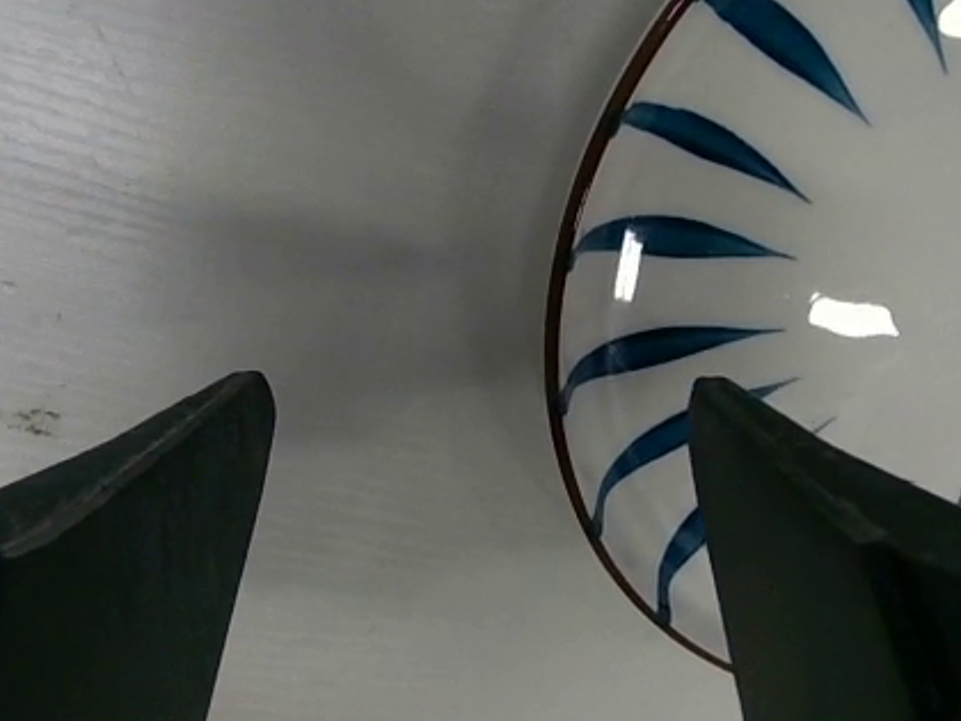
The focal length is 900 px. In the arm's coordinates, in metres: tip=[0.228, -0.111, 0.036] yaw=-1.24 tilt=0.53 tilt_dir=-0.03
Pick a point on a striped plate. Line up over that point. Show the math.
Striped plate: pixel (934, 186)
Where the gripper would land: (459, 334)
Offset right in the picture ≈ 0.094 m
Offset up in the picture ≈ 0.025 m
Picture right, in the arm's axes = (cos(yaw), sin(yaw)) = (cos(-1.24), sin(-1.24)) = (0.325, -0.946)
Picture up, in the arm's axes = (-sin(yaw), cos(yaw)) = (0.946, 0.325)
Move = offset right × picture right + offset up × picture up = 0.094 × (0.325, -0.946) + 0.025 × (0.946, 0.325) = (0.054, -0.081) m
New position = tip + move = (0.228, -0.111) + (0.054, -0.081) = (0.282, -0.192) m
Length of the move = √(0.054² + (-0.081)²) = 0.097 m
Already lined up (within 0.02 m)? 0.097 ≥ 0.02, so no
